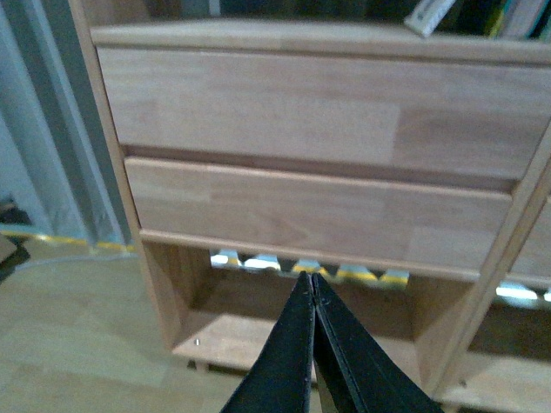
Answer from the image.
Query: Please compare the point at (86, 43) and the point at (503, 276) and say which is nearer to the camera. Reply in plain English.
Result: The closer one is the point at (86, 43).
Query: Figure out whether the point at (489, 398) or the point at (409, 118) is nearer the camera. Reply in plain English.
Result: Looks like the point at (409, 118).
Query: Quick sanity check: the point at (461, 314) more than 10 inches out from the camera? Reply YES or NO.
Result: YES
